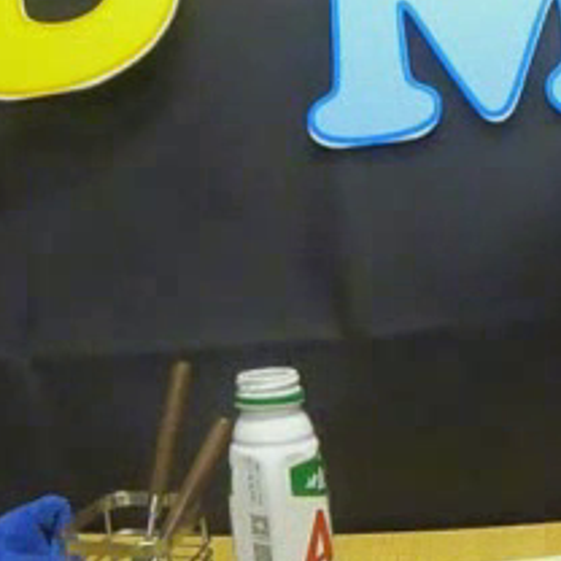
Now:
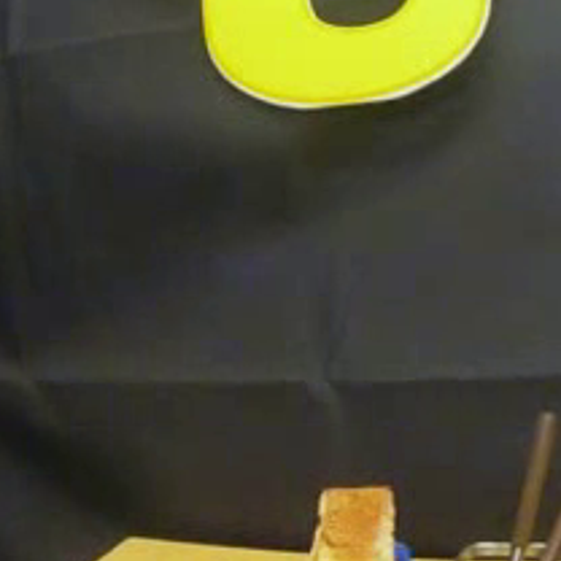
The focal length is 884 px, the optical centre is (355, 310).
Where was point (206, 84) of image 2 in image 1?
out of view
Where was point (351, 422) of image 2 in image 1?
[48, 396]
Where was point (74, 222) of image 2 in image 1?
out of view
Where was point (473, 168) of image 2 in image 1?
[155, 150]
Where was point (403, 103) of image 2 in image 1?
[99, 92]
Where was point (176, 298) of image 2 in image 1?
out of view
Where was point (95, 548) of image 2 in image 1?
out of view
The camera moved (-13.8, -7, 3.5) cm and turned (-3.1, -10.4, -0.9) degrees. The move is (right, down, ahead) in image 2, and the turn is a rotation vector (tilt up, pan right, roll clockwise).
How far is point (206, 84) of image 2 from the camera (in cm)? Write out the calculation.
In image 1: out of view, so can't triangulate
Depth ≈ 80.5 cm
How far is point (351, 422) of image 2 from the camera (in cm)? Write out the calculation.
In image 1: (48, 396)
Lens distortion: too large to triangulate
Depth ≈ 79.3 cm
